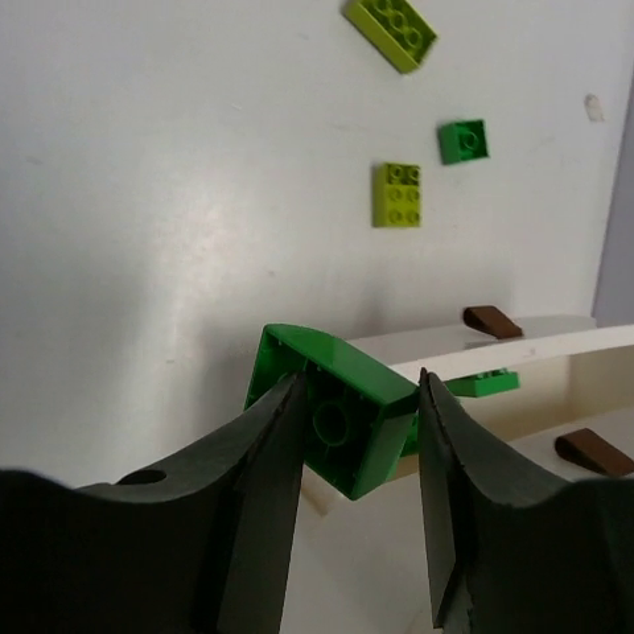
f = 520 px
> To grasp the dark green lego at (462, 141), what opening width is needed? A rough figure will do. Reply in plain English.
About 4 cm across.
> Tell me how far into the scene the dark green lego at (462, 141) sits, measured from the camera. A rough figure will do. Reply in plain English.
Maybe 41 cm.
